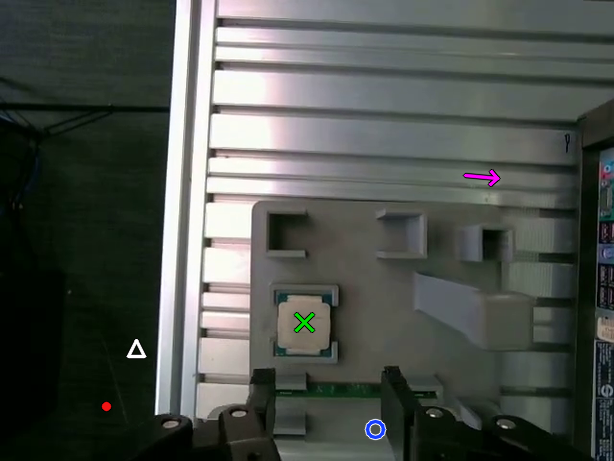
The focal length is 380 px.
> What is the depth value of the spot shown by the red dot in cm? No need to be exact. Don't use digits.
One hundred seventeen centimetres.
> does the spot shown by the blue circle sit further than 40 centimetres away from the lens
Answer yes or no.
No.
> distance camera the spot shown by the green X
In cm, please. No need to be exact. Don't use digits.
Thirty-one centimetres.
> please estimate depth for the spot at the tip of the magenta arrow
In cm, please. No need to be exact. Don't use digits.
Thirty-four centimetres.
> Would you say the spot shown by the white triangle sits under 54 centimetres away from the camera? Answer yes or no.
No.
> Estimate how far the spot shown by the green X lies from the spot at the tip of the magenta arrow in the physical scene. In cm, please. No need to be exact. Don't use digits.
Twenty-one centimetres.
